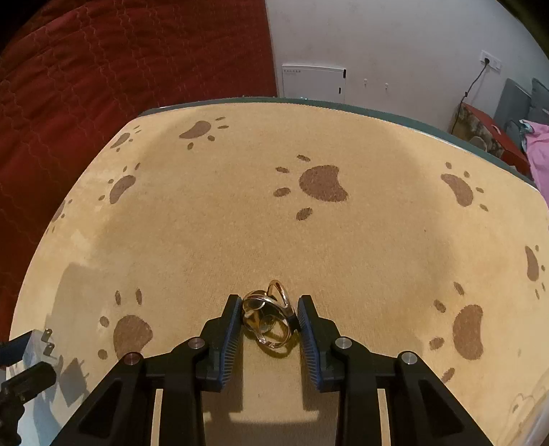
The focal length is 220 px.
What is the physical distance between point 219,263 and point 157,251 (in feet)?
0.19

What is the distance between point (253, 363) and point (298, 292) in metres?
0.05

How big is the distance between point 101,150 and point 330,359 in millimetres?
458

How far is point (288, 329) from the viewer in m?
0.11

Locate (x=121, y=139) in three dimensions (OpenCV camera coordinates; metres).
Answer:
(-0.258, -0.149, 0.294)

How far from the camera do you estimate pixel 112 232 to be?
0.581ft

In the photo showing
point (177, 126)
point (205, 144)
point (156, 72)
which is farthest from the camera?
point (156, 72)

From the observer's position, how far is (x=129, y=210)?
0.19 m

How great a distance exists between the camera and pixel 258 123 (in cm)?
23.9

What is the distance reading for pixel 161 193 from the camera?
0.19 m

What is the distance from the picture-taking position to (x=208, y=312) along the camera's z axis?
0.421ft

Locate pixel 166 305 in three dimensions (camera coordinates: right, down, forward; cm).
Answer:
(-7.5, 5.6, 13.3)

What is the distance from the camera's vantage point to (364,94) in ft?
3.84

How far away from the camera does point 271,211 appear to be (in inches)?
6.56

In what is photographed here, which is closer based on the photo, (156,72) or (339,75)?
(156,72)

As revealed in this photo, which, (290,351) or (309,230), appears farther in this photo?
(309,230)

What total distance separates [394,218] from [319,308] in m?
0.09
